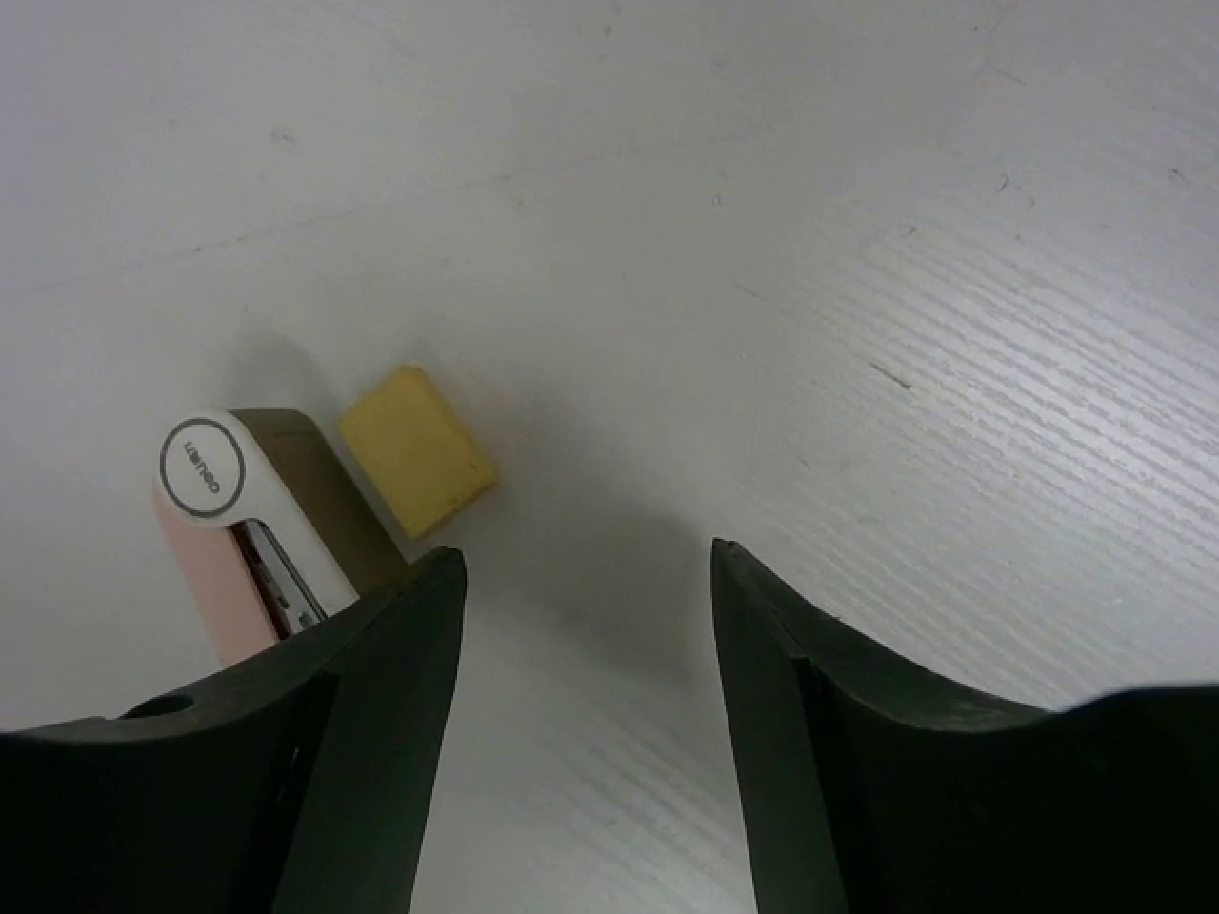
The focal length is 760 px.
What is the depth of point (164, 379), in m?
0.189
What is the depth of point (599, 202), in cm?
16.6
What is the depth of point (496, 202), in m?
0.171
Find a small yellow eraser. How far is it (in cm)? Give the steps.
Position in the image: (408, 438)
Opposite edges: (374, 391), (458, 509)
Apparent size = √((458 - 374)² + (509 - 391)²) = 145 px
Real size ≈ 3.2 cm
Distance from the camera = focal length · real size / apparent size = 760 · 3.2 / 145 = 16.8 cm
